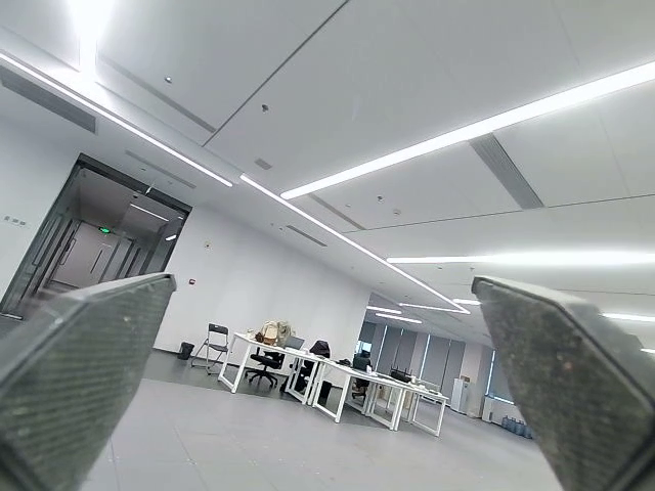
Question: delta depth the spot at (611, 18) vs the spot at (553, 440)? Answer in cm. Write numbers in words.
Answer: One hundred twenty-seven centimetres

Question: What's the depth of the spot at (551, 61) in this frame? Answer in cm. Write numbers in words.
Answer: One hundred fifty-eight centimetres

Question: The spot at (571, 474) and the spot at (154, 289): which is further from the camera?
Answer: The spot at (154, 289)

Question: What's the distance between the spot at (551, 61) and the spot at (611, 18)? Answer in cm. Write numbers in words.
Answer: Twenty-eight centimetres

